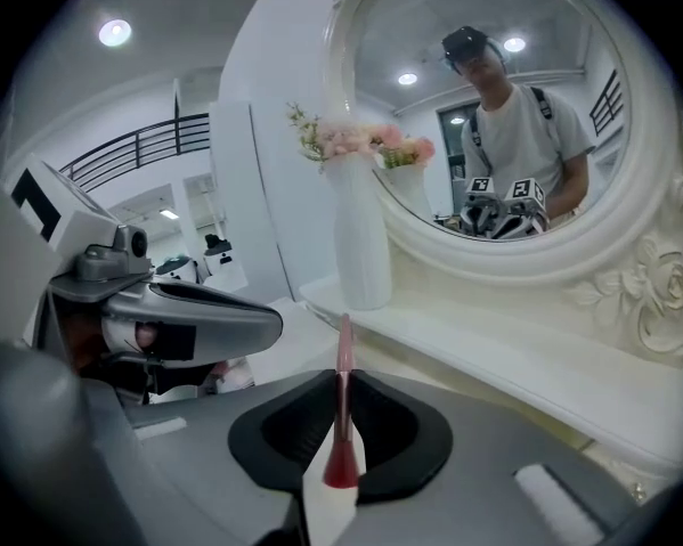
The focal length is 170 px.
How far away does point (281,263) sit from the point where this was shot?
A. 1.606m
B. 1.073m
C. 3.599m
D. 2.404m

B. 1.073m

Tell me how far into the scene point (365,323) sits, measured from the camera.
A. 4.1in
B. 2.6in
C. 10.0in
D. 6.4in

C. 10.0in

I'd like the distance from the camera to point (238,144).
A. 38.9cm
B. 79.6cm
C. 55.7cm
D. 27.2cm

B. 79.6cm

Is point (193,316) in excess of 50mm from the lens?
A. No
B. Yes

B. Yes

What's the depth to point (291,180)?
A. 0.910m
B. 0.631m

B. 0.631m

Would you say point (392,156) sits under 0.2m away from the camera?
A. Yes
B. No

B. No

